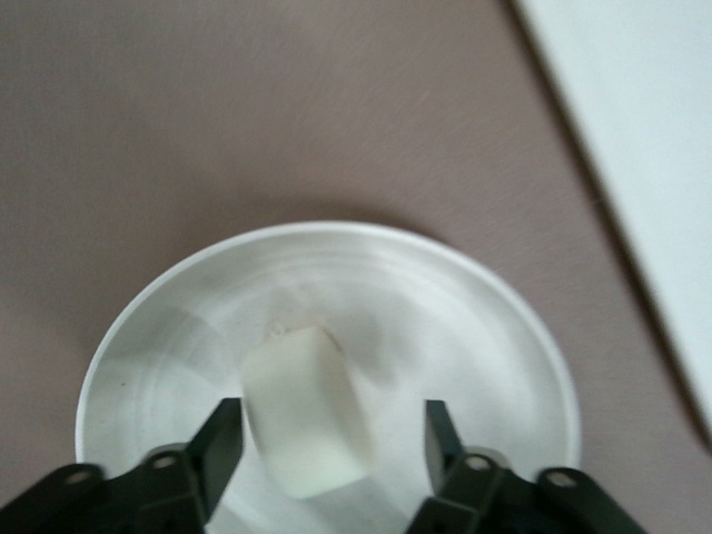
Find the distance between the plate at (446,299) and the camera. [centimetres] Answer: I'd estimate 17.7 cm.
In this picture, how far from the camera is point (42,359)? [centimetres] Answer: 18.2 cm or so.
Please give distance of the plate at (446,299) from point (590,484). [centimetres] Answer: Straight line: 8.7 cm.
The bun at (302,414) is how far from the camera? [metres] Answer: Close to 0.151 m.
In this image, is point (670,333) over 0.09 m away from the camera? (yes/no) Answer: yes
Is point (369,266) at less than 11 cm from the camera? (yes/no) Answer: no
